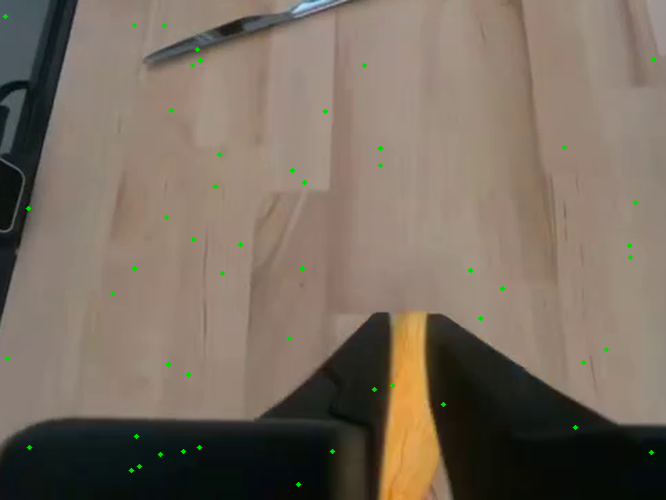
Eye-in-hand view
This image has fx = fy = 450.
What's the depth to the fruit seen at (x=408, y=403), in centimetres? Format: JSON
{"estimate_cm": 20.3}
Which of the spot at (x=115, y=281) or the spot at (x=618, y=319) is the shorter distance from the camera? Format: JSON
{"estimate": "spot at (x=618, y=319)"}
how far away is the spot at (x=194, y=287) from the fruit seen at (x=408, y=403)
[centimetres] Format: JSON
{"estimate_cm": 15.0}
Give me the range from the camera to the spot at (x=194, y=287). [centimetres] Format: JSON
{"estimate_cm": 28.2}
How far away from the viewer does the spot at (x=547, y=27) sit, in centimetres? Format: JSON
{"estimate_cm": 31.6}
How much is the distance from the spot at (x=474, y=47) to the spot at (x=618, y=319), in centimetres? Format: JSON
{"estimate_cm": 20.9}
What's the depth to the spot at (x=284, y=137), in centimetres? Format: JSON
{"estimate_cm": 30.8}
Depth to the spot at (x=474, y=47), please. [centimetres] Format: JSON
{"estimate_cm": 31.6}
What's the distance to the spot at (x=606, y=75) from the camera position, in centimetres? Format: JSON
{"estimate_cm": 29.9}
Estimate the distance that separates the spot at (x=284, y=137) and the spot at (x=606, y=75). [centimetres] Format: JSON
{"estimate_cm": 22.9}
